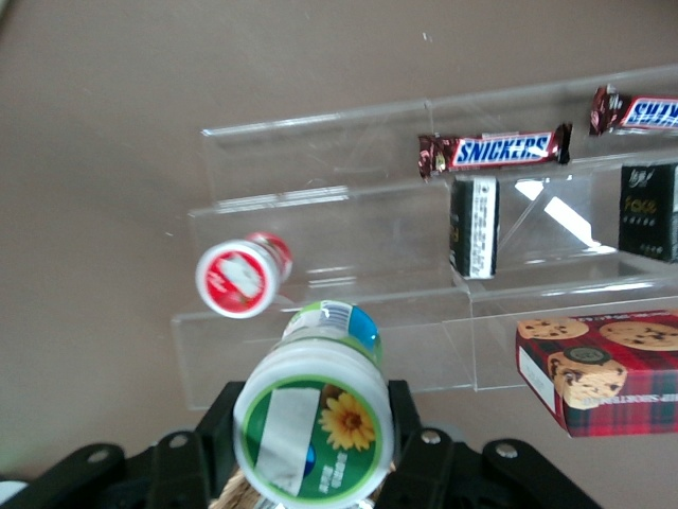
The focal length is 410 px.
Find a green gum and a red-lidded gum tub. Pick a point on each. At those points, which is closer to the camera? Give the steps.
Green gum: pixel (314, 425), depth ≈ 13.1 cm
Red-lidded gum tub: pixel (241, 276), depth ≈ 28.6 cm
Depths: 13.1 < 28.6
Answer: green gum
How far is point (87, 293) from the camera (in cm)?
47.7
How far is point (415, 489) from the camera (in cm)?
7.9
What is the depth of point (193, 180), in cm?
44.9
